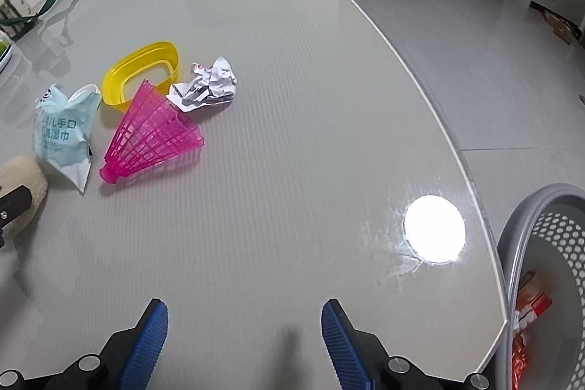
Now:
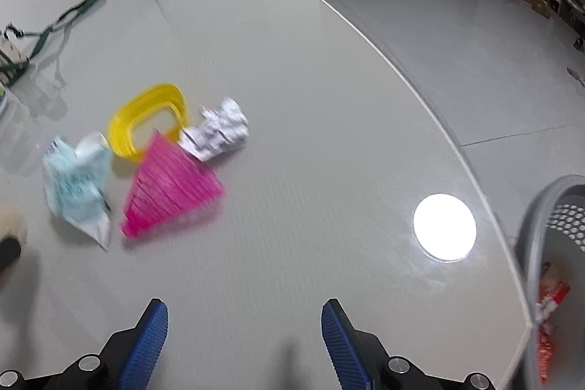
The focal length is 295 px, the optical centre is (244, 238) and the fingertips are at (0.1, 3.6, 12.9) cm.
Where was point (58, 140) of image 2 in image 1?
[53, 88]
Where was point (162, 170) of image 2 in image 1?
[146, 120]
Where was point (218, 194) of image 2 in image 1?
[198, 146]
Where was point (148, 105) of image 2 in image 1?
[145, 61]
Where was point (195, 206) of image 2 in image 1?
[175, 157]
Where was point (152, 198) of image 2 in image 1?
[134, 146]
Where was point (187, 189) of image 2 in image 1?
[169, 140]
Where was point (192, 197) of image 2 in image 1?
[173, 147]
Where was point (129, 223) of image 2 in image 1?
[109, 170]
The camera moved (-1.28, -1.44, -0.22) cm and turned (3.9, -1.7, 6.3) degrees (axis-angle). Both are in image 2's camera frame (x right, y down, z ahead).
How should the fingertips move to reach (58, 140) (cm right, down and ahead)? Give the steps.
Match in image 1: (53, 88)
Lens distortion: too large to triangulate
Estimated depth ≈ 20.8 cm
Right of the camera ≈ -16.1 cm
Down from the camera ≈ -8.5 cm
Offset = (right, down, depth) − fingertips = (-16.1, -8.5, 20.8) − (0.1, 3.6, 12.9) = (-16.2, -12.1, 7.9) cm
Between the fingers? no
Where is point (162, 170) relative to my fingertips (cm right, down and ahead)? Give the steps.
Match in image 1: (146, 120)
Lens distortion: too large to triangulate
Estimated depth ≈ 16.9 cm
Right of the camera ≈ -4.9 cm
Down from the camera ≈ -4.1 cm
Offset = (right, down, depth) − fingertips = (-4.9, -4.1, 16.9) − (0.1, 3.6, 12.9) = (-5.0, -7.7, 4.0) cm
Between the fingers? no
